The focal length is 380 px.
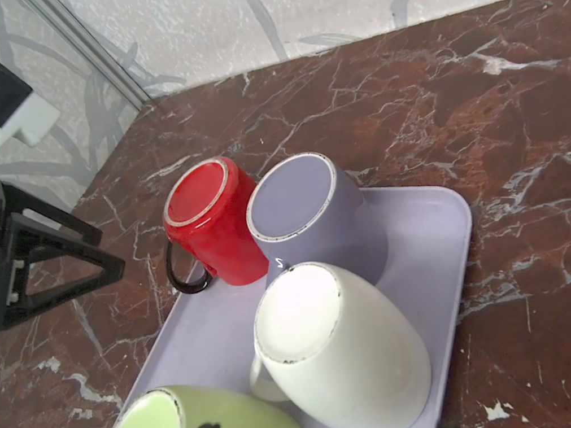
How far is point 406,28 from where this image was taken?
0.47 m

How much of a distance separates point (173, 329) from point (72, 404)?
14.2 centimetres

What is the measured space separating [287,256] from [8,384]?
0.46 m

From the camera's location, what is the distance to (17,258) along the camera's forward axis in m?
0.26

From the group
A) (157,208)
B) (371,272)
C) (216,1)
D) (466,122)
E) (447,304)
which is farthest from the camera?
(216,1)

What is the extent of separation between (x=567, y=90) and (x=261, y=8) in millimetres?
438

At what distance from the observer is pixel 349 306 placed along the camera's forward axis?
18.1 centimetres

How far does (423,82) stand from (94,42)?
0.67 m

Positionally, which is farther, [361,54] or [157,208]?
[157,208]

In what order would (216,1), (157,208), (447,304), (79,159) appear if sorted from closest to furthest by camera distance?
(447,304)
(157,208)
(216,1)
(79,159)

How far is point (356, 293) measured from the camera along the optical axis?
18.9 cm

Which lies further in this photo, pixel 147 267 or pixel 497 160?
pixel 147 267

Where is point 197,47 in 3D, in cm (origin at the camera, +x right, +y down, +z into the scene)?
(-15.1, -27.4, 70.1)

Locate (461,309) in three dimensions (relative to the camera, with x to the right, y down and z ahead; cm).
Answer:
(12.1, 6.1, 24.9)

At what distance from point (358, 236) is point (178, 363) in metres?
0.21

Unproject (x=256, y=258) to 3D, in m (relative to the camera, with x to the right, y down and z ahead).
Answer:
(-0.025, 0.039, 0.354)

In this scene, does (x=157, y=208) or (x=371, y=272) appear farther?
(x=157, y=208)

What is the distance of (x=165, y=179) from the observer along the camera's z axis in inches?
23.10

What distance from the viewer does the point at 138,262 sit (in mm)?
502

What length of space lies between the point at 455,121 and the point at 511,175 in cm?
8.3

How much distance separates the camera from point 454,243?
27.4cm

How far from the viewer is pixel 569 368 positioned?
19.9 centimetres

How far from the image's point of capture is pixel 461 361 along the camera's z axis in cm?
23.2
